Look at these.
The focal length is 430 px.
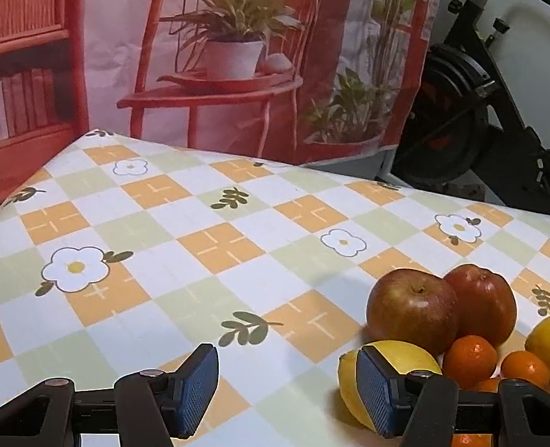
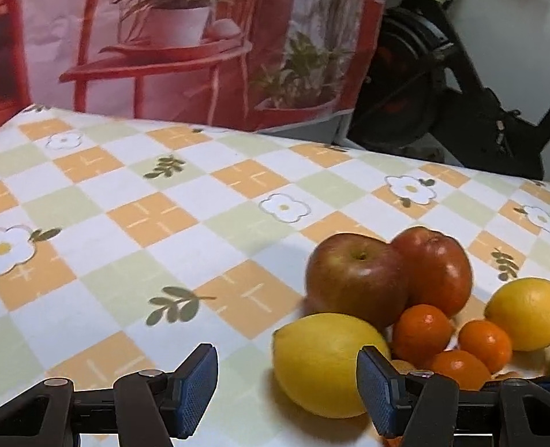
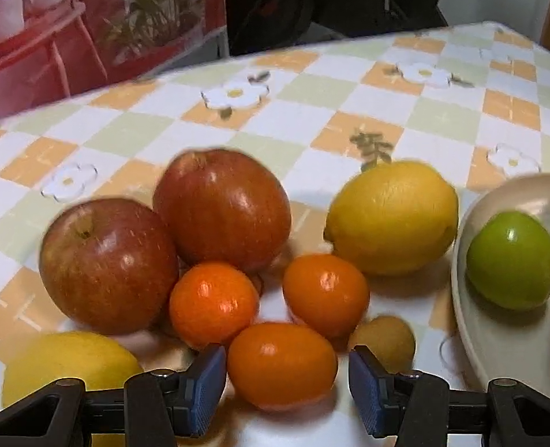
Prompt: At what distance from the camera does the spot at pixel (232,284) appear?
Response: 17.8 centimeters

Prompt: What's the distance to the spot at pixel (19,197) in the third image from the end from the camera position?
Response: 39.1 centimeters

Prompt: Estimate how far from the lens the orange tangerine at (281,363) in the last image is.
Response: 15.6 centimeters

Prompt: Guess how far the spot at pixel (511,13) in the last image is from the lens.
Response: 113.0 centimeters

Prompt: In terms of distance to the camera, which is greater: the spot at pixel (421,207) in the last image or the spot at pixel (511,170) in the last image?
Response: the spot at pixel (511,170) in the last image

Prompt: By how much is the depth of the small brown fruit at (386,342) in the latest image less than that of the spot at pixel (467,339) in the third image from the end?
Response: 10.0 centimeters

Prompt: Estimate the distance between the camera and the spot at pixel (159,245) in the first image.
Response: 36.0 centimeters

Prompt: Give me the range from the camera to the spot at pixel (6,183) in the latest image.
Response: 29.2 centimeters

